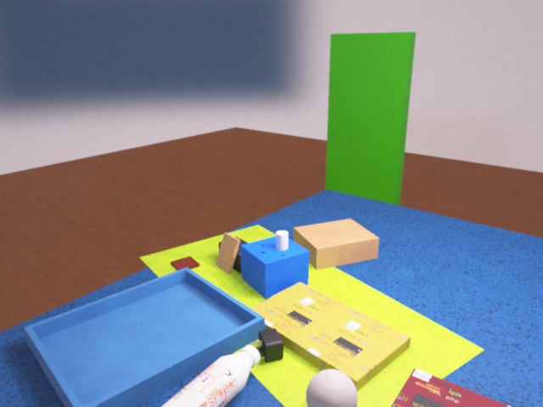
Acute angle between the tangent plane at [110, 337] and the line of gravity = 90 degrees
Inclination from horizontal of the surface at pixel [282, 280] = 90 degrees
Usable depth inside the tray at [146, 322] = 0.026 m
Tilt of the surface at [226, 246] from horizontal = 68 degrees
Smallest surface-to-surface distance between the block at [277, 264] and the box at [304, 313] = 0.009 m
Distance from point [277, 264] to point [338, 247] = 0.178 m
